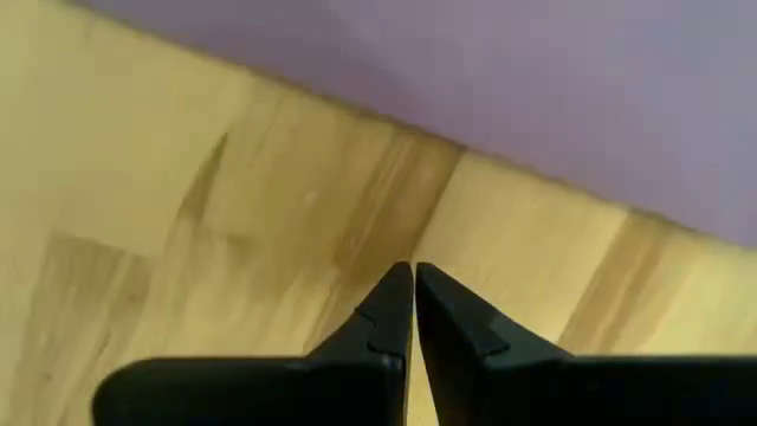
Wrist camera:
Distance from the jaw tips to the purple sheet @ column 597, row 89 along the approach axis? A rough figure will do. 31 millimeters
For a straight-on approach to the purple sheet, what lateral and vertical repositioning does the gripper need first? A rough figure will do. right 58 millimeters, up 52 millimeters
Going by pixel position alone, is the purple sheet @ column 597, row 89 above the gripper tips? yes
